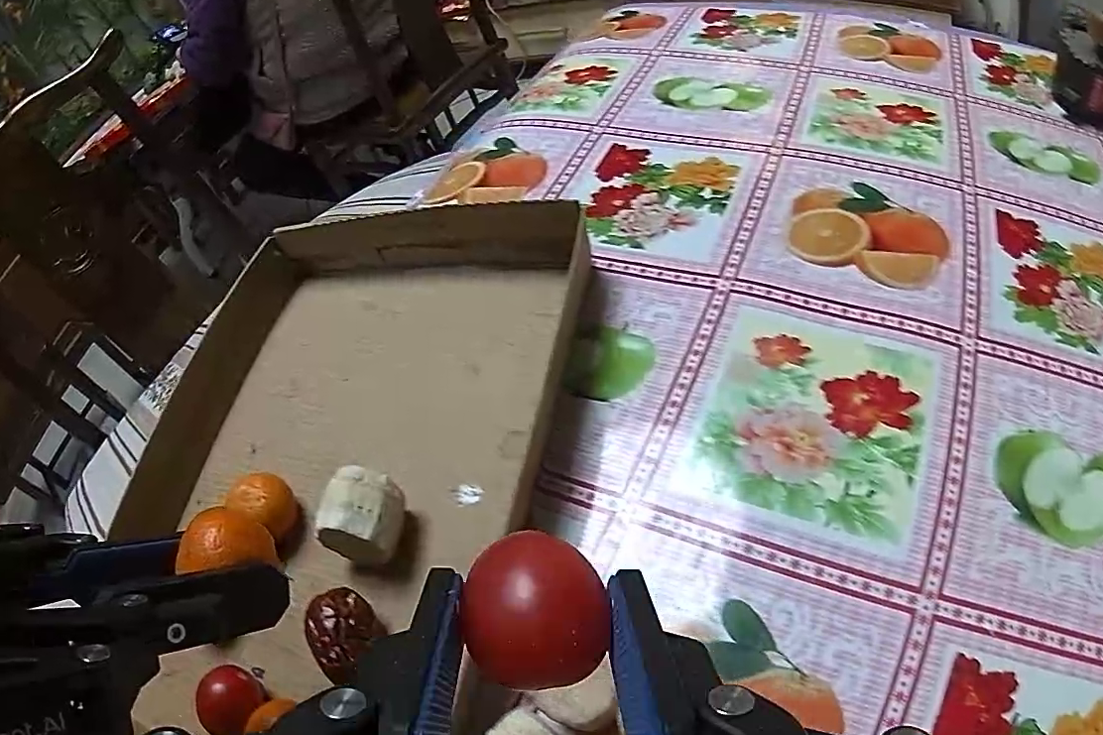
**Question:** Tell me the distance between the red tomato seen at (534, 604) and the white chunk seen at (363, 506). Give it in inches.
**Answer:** 5 inches

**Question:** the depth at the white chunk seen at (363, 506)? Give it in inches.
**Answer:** 9 inches

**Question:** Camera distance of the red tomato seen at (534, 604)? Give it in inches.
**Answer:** 4 inches

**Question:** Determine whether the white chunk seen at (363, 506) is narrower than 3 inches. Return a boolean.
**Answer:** true

